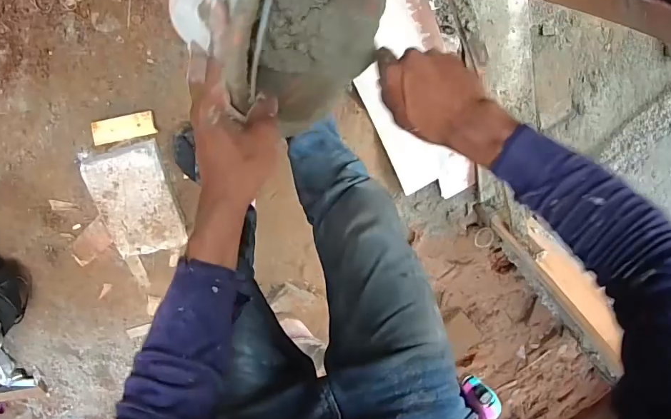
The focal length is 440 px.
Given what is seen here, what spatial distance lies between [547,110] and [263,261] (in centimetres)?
103.0

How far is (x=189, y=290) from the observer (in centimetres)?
33.5

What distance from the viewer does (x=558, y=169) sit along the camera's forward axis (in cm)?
34.4

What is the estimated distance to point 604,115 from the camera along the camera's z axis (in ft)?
4.524

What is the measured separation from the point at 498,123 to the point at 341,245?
1.074 feet

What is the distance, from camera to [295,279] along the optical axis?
4.363 ft

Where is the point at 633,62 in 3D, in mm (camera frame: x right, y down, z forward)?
(1185, -523, 1348)

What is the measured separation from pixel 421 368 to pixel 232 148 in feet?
1.176

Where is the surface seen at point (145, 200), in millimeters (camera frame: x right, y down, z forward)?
(-467, -17, 1014)

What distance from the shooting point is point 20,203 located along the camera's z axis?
3.250 feet

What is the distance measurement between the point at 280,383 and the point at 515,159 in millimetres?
401

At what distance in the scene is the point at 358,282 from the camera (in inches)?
23.51

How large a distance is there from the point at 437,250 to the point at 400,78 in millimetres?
1182

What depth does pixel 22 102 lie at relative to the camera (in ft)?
2.747

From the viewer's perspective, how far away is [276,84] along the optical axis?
51.2 centimetres

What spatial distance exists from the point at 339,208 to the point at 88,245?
0.823 m

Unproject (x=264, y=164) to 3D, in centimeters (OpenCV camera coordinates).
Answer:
(-5.9, -3.7, 36.1)

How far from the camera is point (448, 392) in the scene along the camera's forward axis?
51.2 cm
